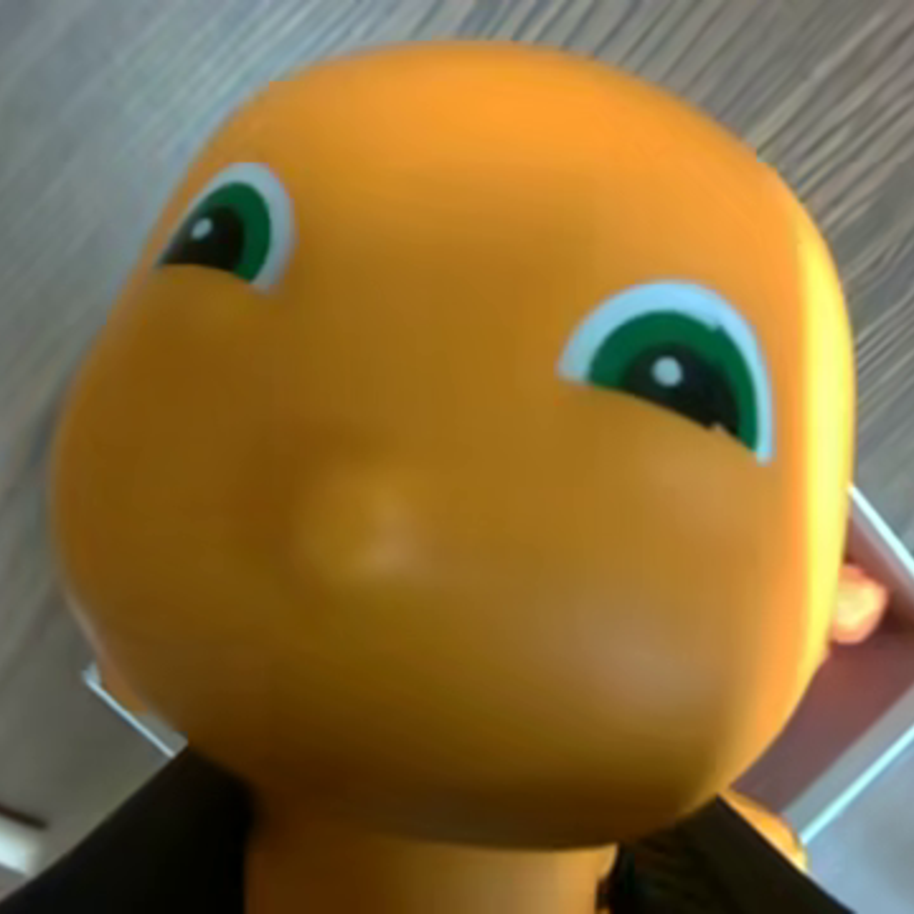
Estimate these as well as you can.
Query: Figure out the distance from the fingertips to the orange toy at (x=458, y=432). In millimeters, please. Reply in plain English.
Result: Measured at the fingertips, my distance to the orange toy at (x=458, y=432) is 50 mm.
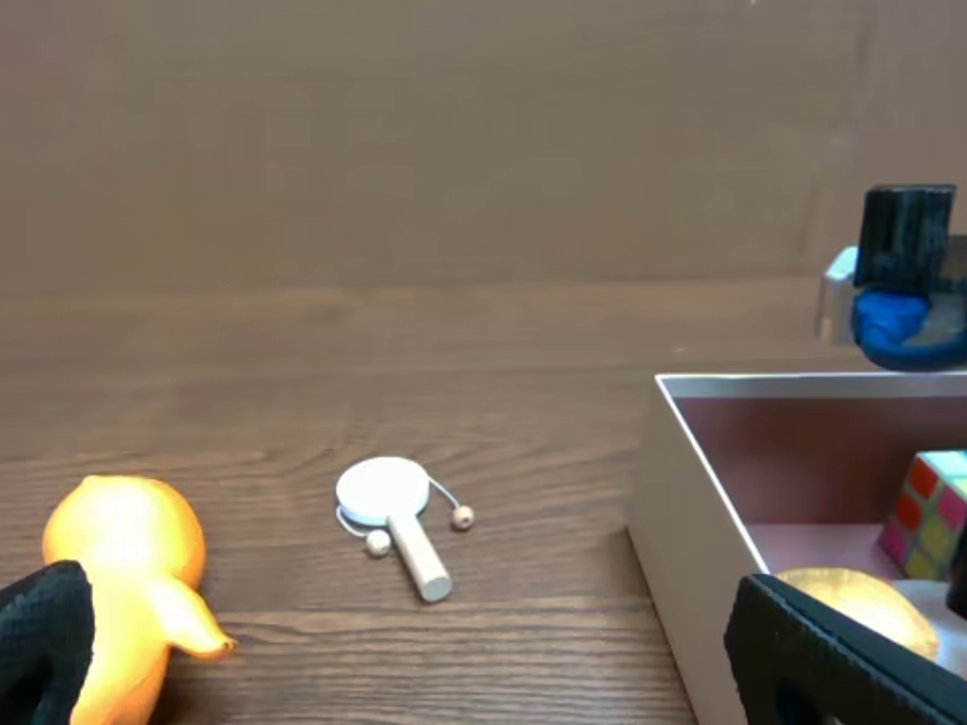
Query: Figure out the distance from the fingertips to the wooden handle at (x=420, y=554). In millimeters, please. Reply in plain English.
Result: Measured at the fingertips, my distance to the wooden handle at (x=420, y=554) is 216 mm.
